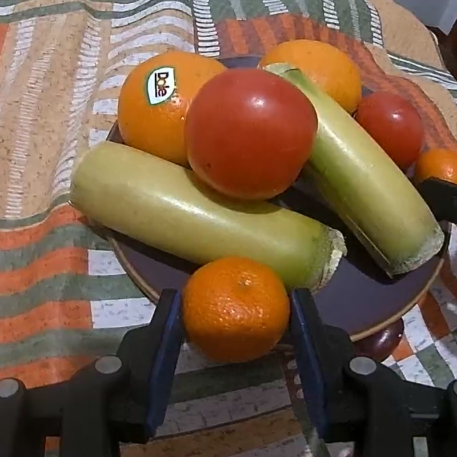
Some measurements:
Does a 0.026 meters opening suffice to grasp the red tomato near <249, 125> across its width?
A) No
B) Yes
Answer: A)
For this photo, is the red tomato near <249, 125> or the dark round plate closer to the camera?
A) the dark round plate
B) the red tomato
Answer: B)
